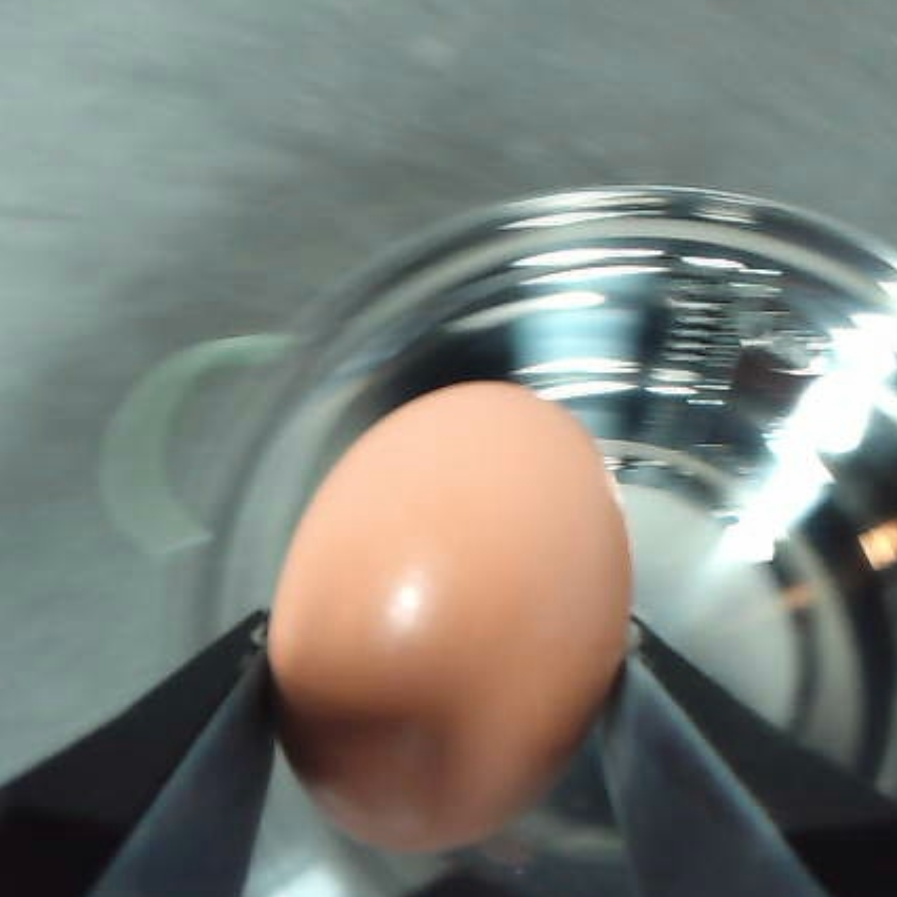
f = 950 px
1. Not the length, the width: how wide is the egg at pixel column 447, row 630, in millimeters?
approximately 41 millimeters
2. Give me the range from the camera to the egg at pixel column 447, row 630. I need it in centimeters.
approximately 9.8 centimeters
